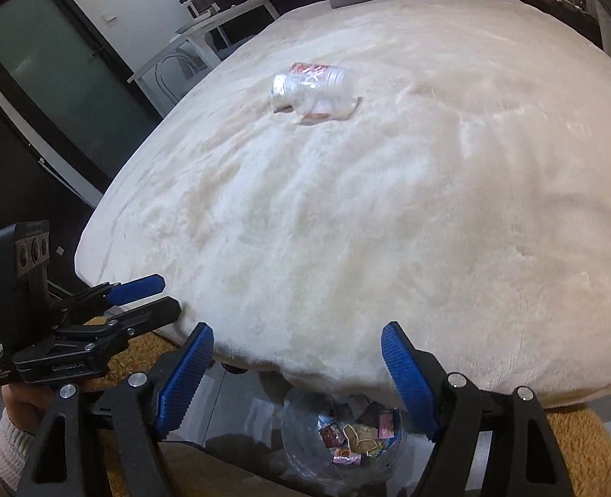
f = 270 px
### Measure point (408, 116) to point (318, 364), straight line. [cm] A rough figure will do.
25 centimetres

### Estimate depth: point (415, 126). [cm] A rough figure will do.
23 centimetres

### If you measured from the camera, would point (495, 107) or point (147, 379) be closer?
point (147, 379)

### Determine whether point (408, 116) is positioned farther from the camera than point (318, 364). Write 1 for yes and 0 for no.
1

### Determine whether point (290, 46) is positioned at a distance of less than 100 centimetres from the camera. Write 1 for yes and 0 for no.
1

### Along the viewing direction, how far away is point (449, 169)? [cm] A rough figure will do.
19 centimetres

